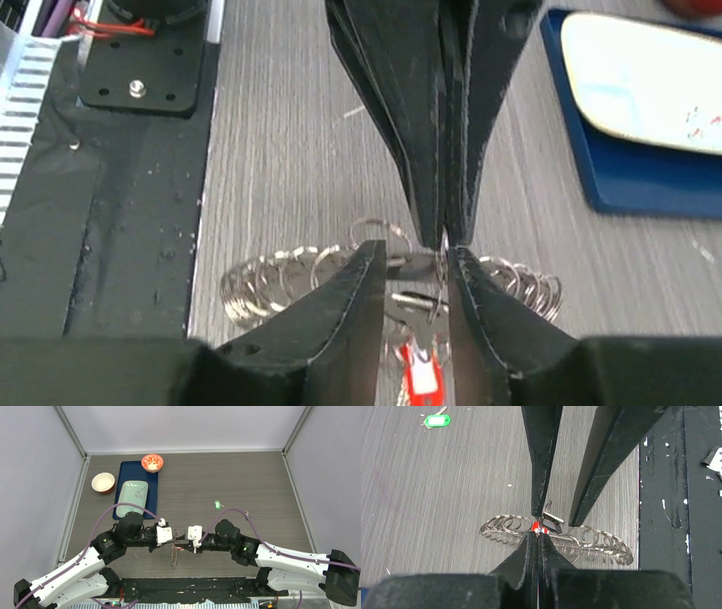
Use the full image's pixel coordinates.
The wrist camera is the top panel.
what is distance of the red-tagged key at <418, 388> to the camera
The red-tagged key at <418, 388> sits about 30.0 centimeters away.

